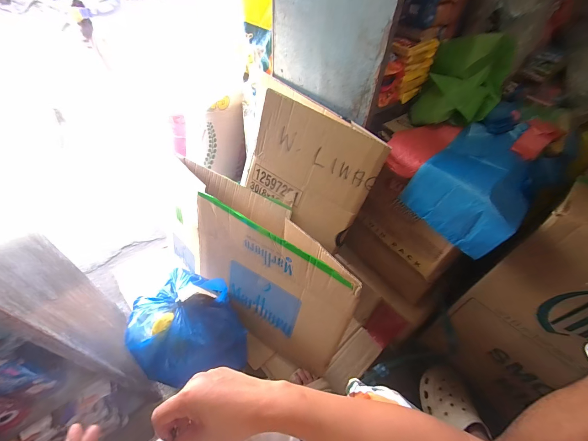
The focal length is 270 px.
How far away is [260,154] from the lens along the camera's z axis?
2.139 ft

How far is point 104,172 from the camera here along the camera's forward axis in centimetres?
102.1

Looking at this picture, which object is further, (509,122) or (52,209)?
(52,209)

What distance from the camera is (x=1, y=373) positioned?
0.35 m

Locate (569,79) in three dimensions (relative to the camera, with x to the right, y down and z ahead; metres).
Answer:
(0.637, -0.324, 0.641)

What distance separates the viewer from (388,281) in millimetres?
771

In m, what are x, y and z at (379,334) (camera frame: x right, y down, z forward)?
(0.260, 0.349, 0.825)

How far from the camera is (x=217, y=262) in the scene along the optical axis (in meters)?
0.76

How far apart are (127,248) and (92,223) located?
0.471 ft

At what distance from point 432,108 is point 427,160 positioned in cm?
12.2

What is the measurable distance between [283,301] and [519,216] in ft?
1.66

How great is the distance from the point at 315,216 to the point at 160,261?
652 mm

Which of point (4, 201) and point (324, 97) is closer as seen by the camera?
point (324, 97)

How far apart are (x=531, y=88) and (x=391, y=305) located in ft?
2.03

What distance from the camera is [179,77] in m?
1.09

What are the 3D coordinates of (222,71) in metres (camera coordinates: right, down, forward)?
(-0.291, -0.608, 1.111)

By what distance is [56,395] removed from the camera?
452mm

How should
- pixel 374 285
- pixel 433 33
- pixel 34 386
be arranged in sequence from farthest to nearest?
pixel 374 285
pixel 433 33
pixel 34 386

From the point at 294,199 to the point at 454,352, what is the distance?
0.58 meters

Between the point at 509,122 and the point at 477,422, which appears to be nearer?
the point at 509,122

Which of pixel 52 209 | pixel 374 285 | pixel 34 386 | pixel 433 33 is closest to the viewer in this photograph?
pixel 34 386

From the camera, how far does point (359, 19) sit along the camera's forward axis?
0.47m

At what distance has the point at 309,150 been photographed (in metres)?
0.58
